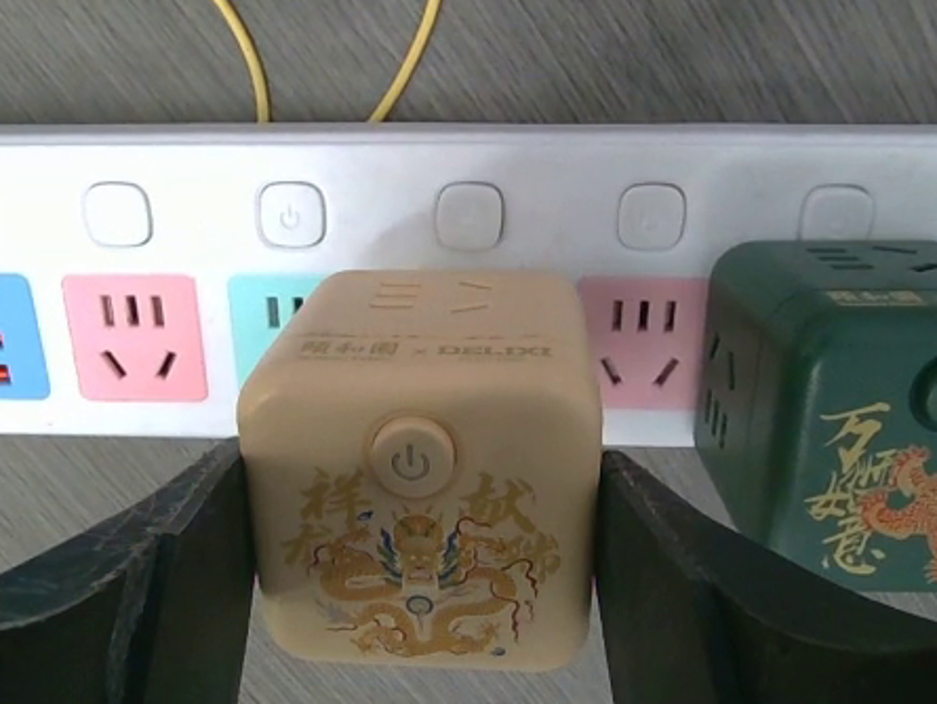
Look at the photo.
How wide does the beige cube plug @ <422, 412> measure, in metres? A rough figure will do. Roughly 0.05 m
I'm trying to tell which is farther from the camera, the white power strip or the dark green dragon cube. The white power strip
